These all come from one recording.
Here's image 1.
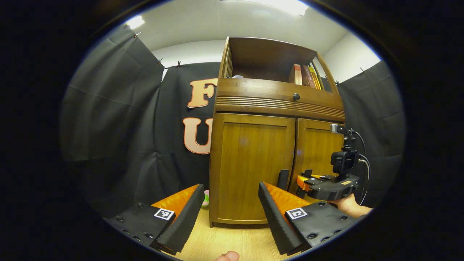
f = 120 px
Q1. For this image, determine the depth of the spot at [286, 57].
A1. 0.579 m

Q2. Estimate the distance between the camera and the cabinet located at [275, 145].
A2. 0.358 m

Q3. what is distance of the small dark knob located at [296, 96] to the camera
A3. 0.344 m

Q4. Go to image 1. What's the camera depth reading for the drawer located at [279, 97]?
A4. 0.366 m

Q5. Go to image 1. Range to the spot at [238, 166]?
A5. 0.361 m

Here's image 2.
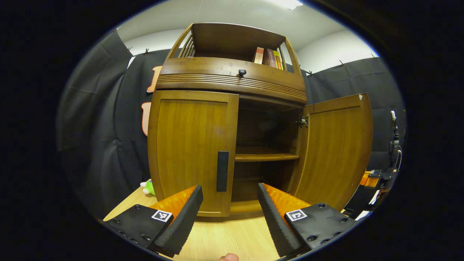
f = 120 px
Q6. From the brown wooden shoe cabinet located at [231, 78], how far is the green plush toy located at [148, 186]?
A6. 0.761 m

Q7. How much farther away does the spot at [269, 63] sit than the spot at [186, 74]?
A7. 0.195 m

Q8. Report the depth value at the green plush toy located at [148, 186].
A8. 0.483 m

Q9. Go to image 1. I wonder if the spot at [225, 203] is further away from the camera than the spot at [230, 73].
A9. no

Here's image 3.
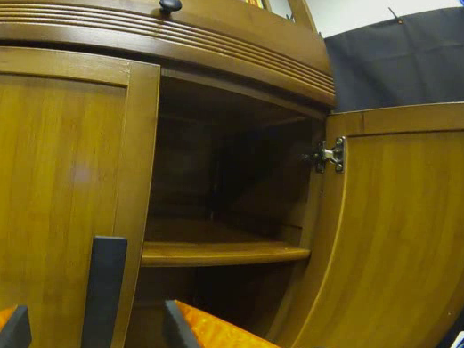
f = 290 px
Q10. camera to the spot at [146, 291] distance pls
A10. 0.649 m

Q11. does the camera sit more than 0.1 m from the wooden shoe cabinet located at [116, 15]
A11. yes

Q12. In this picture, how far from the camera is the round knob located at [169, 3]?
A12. 0.265 m

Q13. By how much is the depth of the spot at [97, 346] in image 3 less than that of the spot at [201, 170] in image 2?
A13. 0.122 m

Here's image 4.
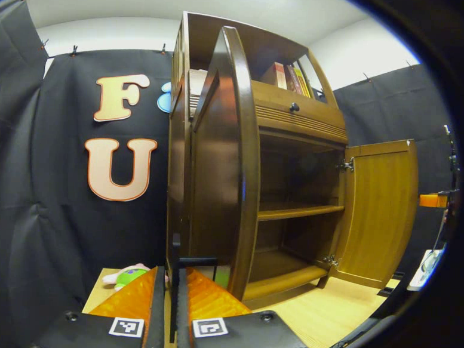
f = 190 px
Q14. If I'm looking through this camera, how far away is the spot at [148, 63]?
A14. 0.837 m

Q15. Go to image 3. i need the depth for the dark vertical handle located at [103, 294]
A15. 0.223 m

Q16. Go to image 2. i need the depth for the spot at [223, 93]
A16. 0.344 m

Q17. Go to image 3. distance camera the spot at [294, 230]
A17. 0.453 m

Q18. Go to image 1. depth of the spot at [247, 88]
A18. 0.383 m

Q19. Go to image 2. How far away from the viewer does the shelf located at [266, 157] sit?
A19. 0.386 m

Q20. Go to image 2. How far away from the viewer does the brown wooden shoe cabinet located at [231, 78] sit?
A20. 0.347 m

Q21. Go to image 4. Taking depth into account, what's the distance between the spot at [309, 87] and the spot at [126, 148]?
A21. 0.901 m

